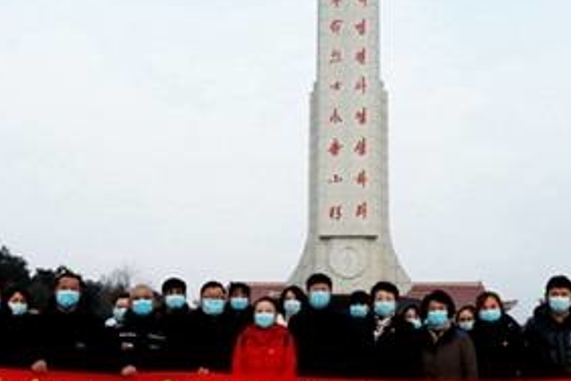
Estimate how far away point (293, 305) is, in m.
5.391
